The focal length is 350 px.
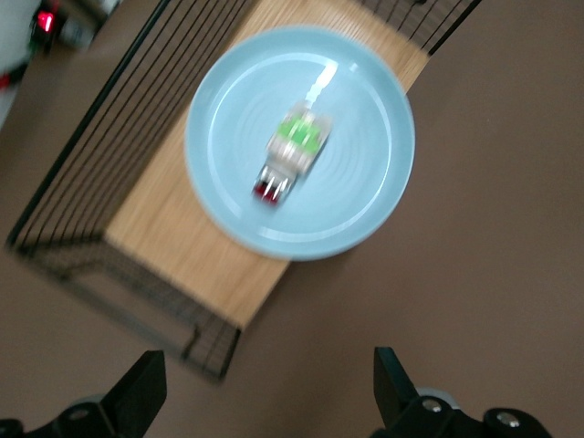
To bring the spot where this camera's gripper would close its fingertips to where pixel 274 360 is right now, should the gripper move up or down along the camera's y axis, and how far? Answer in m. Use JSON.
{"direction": "down", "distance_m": 0.124}

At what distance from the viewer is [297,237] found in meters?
0.300

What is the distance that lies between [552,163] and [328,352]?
1.297ft

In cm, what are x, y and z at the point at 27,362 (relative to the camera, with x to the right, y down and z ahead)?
(-35.8, 18.8, 47.0)

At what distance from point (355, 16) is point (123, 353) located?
0.483 metres

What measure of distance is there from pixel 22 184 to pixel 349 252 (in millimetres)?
442

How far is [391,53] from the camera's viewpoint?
303 millimetres

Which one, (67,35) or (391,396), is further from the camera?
(67,35)

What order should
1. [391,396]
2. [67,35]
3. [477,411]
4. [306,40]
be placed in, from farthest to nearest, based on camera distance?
1. [477,411]
2. [67,35]
3. [306,40]
4. [391,396]

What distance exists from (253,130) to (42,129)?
339 mm

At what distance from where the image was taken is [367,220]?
0.978 feet

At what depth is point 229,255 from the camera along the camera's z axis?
30.6 centimetres

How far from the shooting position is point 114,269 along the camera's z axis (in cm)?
46.3

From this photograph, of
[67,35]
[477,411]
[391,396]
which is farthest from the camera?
[477,411]

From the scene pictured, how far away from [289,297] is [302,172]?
23.3 centimetres

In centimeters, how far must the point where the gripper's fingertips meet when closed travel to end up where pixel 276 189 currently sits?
15.6

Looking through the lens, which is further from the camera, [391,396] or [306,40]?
[306,40]

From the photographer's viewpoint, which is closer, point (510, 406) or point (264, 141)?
point (264, 141)

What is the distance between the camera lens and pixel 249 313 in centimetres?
30.8

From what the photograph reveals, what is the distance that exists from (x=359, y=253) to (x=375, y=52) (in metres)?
0.253

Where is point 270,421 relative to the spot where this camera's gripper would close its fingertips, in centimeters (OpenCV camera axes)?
(-2.3, 20.8, 31.5)

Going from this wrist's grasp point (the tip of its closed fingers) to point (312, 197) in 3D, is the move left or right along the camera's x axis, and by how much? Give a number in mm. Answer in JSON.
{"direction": "right", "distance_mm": 26}

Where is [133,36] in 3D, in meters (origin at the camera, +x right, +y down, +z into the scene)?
(-0.211, -0.245, 0.460)

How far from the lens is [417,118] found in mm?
469

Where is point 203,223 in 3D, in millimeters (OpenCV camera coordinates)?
(-79, 0, 306)

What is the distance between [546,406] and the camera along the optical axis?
0.485 meters

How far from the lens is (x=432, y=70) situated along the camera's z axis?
467 mm
